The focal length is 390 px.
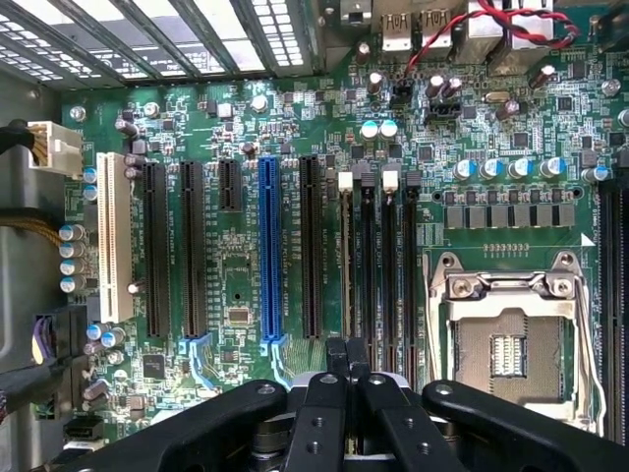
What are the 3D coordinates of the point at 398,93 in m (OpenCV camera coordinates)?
(0.039, -0.068, 0.179)

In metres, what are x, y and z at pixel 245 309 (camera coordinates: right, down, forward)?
(-0.036, 0.036, 0.201)

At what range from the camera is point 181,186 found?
0.639 feet

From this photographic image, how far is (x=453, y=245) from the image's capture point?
0.190 metres

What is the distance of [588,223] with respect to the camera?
7.26 inches

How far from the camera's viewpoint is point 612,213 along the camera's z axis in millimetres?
180

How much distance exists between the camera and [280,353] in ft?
0.622

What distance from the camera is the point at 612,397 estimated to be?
182mm

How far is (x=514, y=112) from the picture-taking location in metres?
0.178

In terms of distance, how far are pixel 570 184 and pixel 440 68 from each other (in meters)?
0.084

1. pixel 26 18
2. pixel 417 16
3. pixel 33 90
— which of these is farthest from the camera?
pixel 33 90

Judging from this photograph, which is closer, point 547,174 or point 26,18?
point 26,18

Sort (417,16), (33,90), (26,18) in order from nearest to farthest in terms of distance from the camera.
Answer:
1. (26,18)
2. (417,16)
3. (33,90)

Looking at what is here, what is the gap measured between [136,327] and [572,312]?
0.716 feet

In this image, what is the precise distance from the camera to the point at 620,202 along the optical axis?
18.1 centimetres

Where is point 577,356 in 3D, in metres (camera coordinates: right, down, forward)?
(0.123, 0.054, 0.179)

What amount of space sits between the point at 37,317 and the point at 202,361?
0.081 metres

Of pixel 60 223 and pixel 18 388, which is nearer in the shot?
pixel 18 388

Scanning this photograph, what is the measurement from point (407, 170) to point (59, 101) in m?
0.190

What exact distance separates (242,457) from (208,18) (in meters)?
0.150

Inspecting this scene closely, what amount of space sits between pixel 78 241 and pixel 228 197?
3.43 inches

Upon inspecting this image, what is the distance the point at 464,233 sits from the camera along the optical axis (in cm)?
19.0
